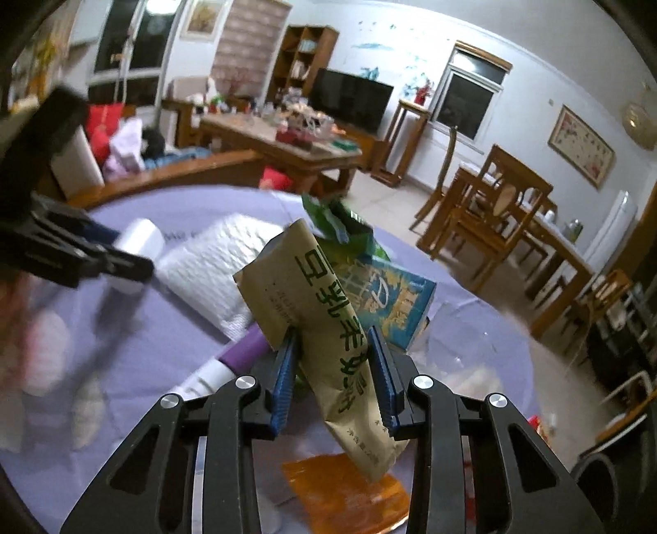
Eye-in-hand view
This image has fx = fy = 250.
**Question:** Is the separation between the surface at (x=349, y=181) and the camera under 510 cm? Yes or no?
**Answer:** yes

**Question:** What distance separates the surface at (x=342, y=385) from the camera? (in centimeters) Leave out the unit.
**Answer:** 10.5

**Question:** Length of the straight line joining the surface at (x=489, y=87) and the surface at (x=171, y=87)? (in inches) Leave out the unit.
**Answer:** 152.5

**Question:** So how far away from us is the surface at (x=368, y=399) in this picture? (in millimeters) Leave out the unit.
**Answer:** 103

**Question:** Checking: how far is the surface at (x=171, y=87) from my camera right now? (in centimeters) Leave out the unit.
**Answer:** 189.0

